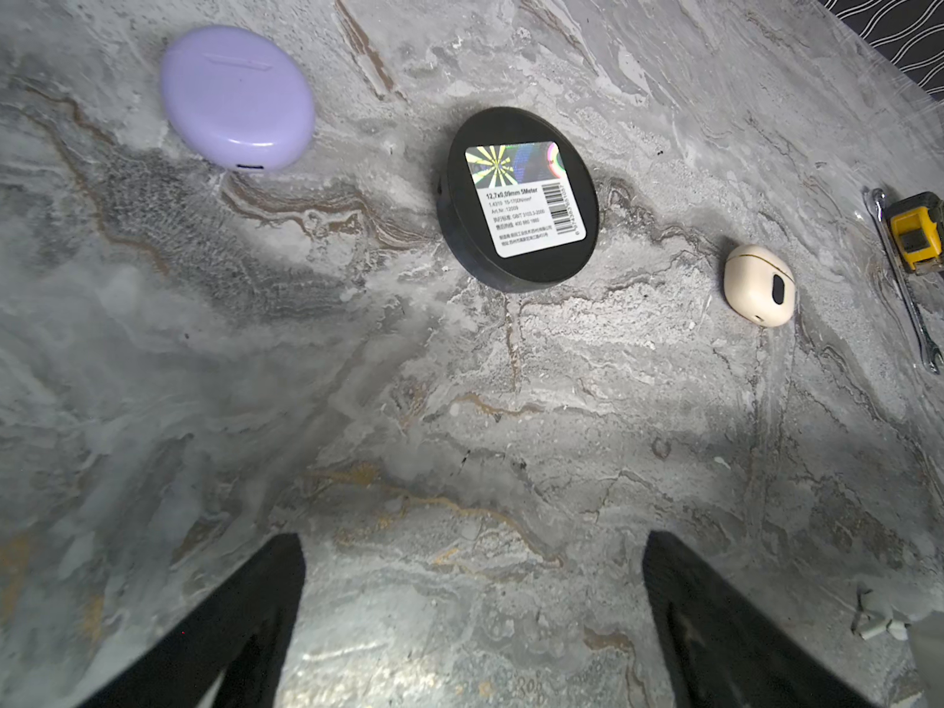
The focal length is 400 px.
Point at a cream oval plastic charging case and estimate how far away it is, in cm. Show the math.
Location: (760, 291)
Endpoints: (759, 246), (759, 324)
Apparent size = 324 - 246 = 78 px
Real size ≈ 4.8 cm
Distance from the camera = focal length × real size / apparent size = 400 × 4.8 / 78 = 24.6 cm
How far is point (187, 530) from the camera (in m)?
0.129
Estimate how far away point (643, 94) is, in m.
0.276
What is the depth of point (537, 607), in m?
0.174
